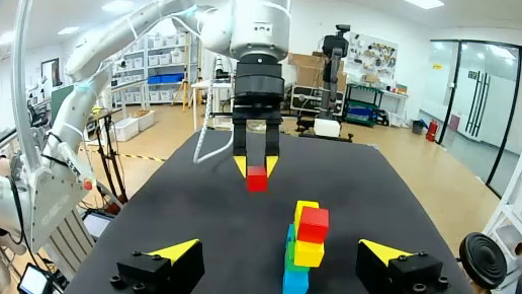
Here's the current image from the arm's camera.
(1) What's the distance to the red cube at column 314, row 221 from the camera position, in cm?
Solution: about 22.2 centimeters
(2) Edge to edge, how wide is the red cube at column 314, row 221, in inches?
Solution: about 1.2 inches
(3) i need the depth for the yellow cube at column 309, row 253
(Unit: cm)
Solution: about 22.6 centimeters
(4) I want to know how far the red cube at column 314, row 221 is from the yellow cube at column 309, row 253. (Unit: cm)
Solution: about 4.0 centimeters
